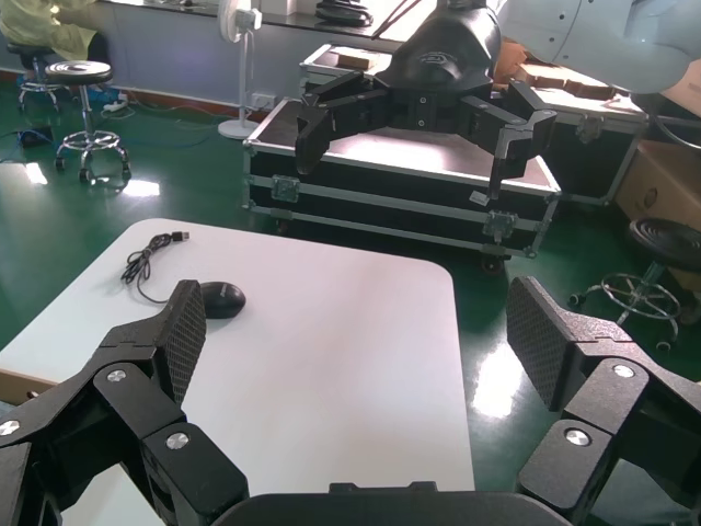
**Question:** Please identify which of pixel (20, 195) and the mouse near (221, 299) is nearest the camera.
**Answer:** The mouse near (221, 299).

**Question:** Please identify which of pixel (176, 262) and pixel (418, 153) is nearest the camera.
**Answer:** Pixel (176, 262).

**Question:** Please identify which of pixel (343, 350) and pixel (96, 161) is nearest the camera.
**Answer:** Pixel (343, 350).

